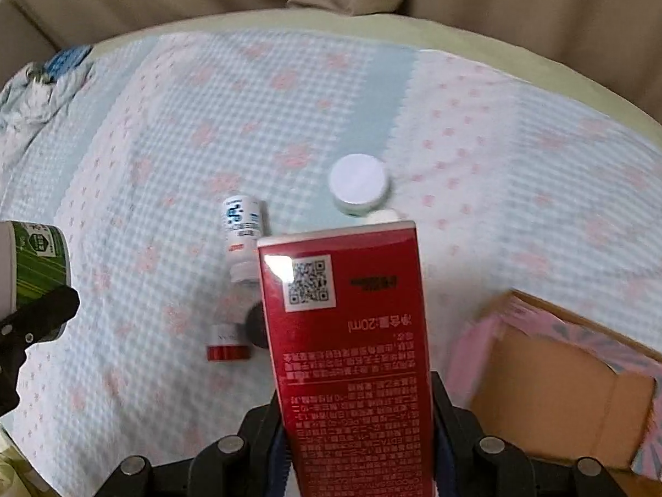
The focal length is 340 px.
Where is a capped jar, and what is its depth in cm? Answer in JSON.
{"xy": [361, 183], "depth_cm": 36.3}
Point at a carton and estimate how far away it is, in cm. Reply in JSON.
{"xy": [352, 360], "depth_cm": 8.3}
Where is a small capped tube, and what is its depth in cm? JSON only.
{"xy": [228, 342], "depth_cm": 33.8}
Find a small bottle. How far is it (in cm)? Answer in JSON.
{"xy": [242, 233], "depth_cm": 35.9}
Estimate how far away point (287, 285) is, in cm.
8.4
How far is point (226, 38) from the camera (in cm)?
47.2
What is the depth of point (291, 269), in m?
0.084
